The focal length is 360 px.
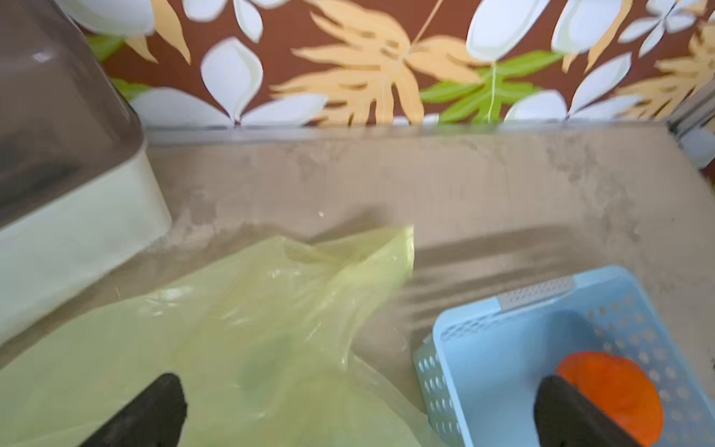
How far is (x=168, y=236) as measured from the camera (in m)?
0.361

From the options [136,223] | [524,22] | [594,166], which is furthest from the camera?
[594,166]

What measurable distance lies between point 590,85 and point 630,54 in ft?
0.185

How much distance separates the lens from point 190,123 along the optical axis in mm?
436

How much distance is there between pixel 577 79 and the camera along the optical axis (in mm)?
491

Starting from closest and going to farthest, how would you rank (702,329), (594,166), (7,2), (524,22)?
(7,2) → (524,22) → (702,329) → (594,166)

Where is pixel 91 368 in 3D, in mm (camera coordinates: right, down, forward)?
(-216, 109, 305)

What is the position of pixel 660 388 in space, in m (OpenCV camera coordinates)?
(0.265, 0.133, 0.326)

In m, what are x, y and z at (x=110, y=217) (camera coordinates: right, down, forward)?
(-0.186, -0.006, 0.273)

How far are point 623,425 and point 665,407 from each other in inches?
2.72

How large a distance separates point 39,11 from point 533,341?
17.61 inches

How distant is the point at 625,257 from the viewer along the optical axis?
449 mm

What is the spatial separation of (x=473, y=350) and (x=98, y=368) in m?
0.330

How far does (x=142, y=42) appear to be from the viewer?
1.111 feet

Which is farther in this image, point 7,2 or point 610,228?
point 610,228

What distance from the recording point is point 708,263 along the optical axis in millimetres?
468

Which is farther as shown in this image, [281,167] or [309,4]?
[281,167]

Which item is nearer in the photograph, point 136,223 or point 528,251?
point 136,223

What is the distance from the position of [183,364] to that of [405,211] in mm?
261

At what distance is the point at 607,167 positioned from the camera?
51.5cm

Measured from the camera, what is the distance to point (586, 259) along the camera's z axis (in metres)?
0.437

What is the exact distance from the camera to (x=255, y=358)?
329 mm

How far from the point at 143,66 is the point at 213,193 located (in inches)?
5.48
